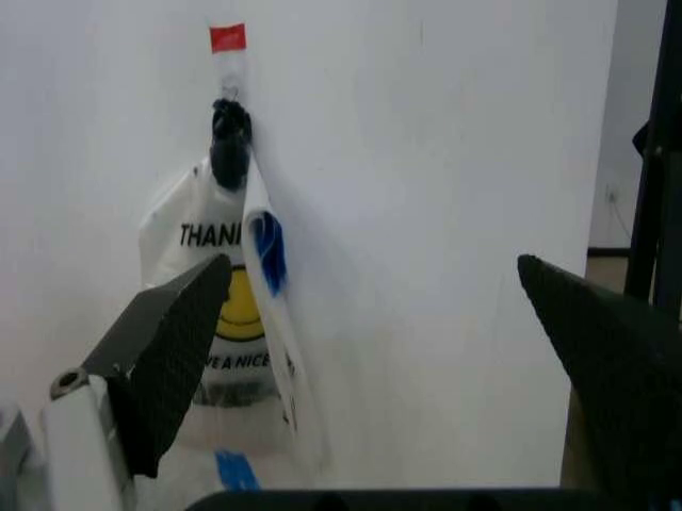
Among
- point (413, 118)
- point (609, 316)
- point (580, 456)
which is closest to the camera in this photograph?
point (609, 316)

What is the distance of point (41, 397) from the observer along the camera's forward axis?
600mm

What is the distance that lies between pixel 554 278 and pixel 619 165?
2760mm

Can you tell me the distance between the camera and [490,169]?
49.1 cm

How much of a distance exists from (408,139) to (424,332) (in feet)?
0.72

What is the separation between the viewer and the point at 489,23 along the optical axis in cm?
46.2

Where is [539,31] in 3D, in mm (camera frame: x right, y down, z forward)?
(272, -225, 460)

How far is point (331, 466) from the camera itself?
1.899ft

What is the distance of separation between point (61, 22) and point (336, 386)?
22.54 inches

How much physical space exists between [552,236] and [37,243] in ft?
2.62

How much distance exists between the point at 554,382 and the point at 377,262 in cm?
31.2

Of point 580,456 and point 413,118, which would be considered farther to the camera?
point 580,456

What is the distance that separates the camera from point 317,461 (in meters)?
0.54

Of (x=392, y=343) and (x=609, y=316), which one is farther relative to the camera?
(x=392, y=343)

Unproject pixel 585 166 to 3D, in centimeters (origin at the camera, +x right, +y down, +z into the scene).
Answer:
(35.1, -9.4, 48.4)

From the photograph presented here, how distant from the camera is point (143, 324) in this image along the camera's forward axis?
3.22 inches

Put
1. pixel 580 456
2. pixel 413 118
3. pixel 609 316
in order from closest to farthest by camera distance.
pixel 609 316
pixel 413 118
pixel 580 456

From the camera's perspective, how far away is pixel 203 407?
1.815 feet

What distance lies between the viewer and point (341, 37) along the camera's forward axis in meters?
0.48

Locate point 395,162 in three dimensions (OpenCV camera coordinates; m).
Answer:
(0.085, -0.100, 0.497)

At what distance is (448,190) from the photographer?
1.637ft

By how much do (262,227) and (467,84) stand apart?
31.4 cm

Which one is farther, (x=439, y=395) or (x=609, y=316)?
(x=439, y=395)
